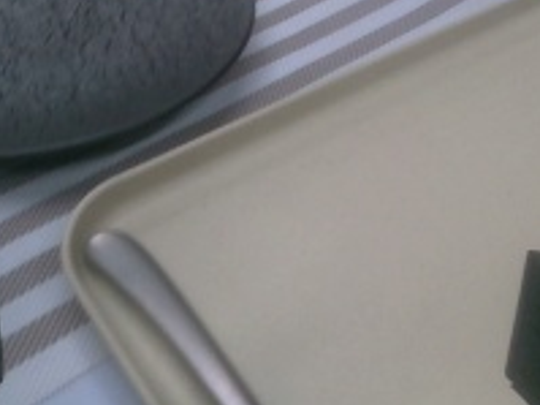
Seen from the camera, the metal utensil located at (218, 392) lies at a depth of 174 millimetres.
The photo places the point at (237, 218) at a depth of 218 millimetres.
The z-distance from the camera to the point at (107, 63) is 256 millimetres.
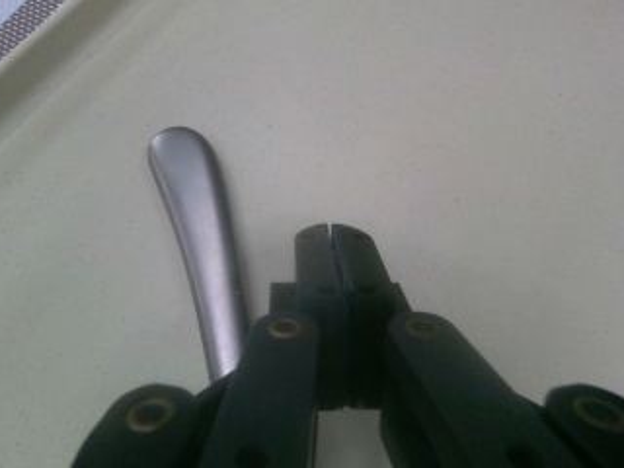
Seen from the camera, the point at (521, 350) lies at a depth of 117 millimetres.
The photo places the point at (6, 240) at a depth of 111 millimetres.
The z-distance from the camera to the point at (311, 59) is 142 millimetres.
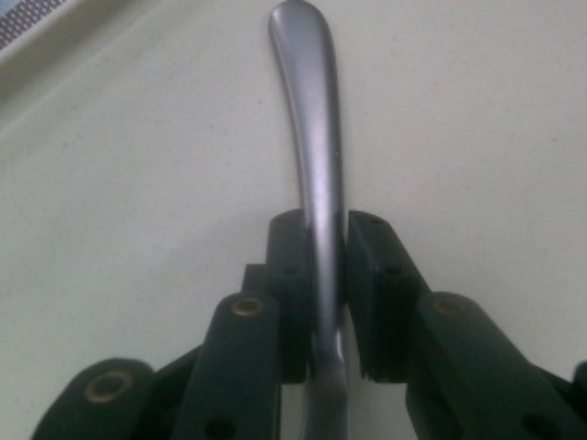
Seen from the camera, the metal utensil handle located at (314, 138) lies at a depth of 104 millimetres.
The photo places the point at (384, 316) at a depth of 74 millimetres.
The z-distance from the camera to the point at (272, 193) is 119 millimetres.
